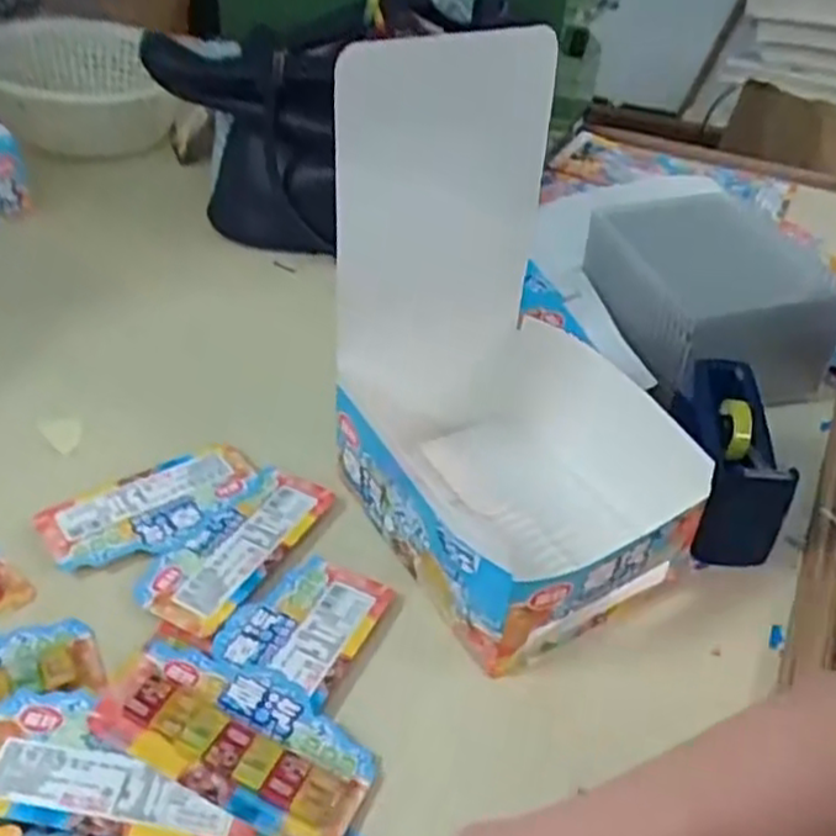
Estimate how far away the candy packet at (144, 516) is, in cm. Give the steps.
Edges: (48, 551), (256, 469)
Real span: about 15.8 cm
Span in pixels = sqrt((256 - 48)^2 + (551 - 469)^2) = 224 px
Focal length: about 830 px
Distance = focal length * real span / span in pixels = 830 * 15.8 / 224 = 58.5 cm
